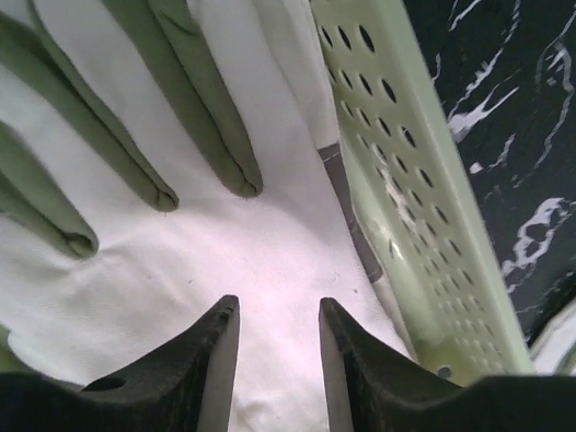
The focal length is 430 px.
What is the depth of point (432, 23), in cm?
17.6
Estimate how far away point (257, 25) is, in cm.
13.4
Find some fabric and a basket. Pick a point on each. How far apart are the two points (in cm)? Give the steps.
Fabric: pixel (110, 46), depth ≈ 13.6 cm
Basket: pixel (416, 210), depth ≈ 15.7 cm
Offset across the image ≈ 11.6 cm
Depth offset = 15.7 - 13.6 = 2.1 cm
Distance = √(offset across the image² + depth offset²) = √(11.6² + 2.1²) = 11.8 cm
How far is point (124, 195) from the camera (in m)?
0.161
